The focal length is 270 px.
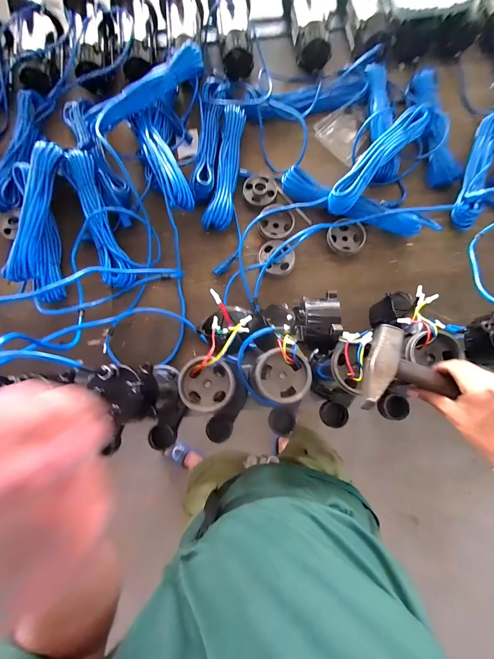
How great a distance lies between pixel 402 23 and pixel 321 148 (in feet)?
1.454

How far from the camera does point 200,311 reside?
2.226 ft

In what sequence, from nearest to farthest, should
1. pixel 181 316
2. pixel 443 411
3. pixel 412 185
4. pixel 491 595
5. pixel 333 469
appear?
pixel 443 411
pixel 333 469
pixel 181 316
pixel 412 185
pixel 491 595

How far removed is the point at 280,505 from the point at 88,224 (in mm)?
708

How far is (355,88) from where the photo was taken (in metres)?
0.756

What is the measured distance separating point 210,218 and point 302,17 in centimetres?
66.7

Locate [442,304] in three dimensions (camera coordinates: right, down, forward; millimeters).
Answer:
(475, -61, 665)

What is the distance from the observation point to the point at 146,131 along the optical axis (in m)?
0.661

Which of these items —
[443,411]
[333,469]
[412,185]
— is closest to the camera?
[443,411]

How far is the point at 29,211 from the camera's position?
0.619 m

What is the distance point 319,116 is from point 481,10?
0.582 metres

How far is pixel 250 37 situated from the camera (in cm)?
75.8

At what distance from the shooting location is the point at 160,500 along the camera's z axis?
1.227 meters

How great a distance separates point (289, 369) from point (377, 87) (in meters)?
0.833

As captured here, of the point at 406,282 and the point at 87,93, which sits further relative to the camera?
the point at 87,93

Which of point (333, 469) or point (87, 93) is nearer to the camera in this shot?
point (333, 469)

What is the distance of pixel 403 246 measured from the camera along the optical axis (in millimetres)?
704

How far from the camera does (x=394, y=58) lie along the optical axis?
84.0cm

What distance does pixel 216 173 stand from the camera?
0.709m

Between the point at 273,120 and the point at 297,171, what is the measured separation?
0.783ft

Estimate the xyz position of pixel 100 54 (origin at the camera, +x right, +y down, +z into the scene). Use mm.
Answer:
(-401, -755, 749)

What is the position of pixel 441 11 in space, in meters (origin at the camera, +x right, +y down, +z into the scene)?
(0.519, -0.849, 0.730)
